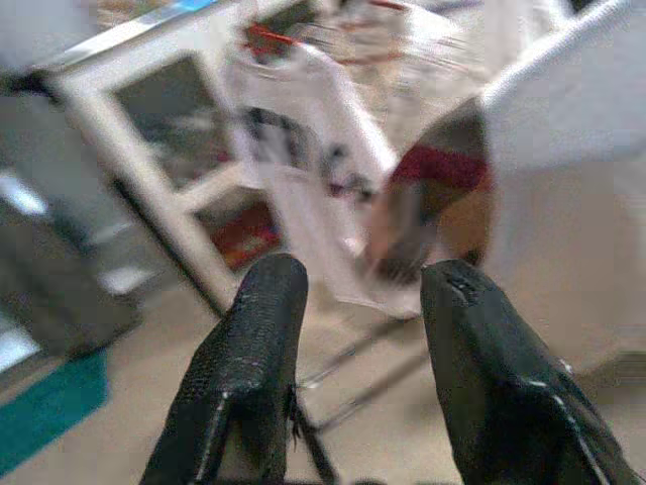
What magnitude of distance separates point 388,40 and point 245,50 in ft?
0.762

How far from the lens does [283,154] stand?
0.752 metres

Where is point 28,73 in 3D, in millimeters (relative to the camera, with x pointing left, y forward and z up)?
(380, 524, 215)

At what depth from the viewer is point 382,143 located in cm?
57.0

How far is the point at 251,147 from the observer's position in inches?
31.55

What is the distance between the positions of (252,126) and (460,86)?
370 mm

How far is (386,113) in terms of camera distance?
64.8 cm

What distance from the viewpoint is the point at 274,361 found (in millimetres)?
63

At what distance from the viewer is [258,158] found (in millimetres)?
809

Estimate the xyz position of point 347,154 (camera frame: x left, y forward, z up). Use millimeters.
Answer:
(-31, 613, 130)

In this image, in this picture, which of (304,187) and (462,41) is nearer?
(462,41)

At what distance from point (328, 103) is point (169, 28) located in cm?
60.0

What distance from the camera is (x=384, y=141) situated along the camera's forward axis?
57.1 centimetres

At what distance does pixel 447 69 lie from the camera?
0.608 meters

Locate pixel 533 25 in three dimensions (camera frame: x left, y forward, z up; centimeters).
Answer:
(-34.7, 68.8, 36.2)

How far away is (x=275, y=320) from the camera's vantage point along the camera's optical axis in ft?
0.227

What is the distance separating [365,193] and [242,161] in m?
0.316

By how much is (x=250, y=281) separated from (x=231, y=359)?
0.073 ft
